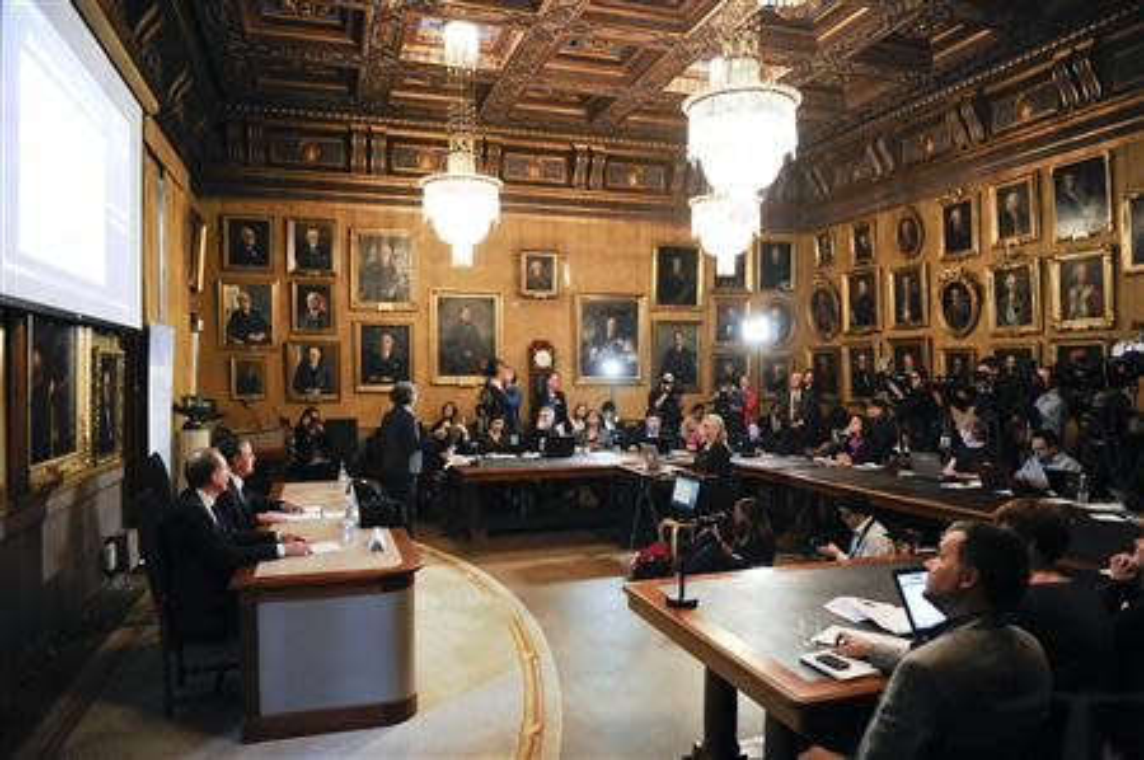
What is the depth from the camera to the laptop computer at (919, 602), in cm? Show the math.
Edge pixels: (908, 567), (931, 636)
Physical size across the view ≈ 27.4 cm
Size in pixels = √((931 - 908)² + (636 - 567)²) = 73 px
Focal length ≈ 790 px
Distance = focal length · physical size / size in pixels = 790 · 27.4 / 73 = 296.5 cm
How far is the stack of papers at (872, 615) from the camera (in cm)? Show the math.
Edge pixels: (824, 604), (911, 628)
Physical size across the view ≈ 38.6 cm
Size in pixels = √((911 - 824)² + (628 - 604)²) = 90 px
Distance = focal length · physical size / size in pixels = 790 · 38.6 / 90 = 338.8 cm
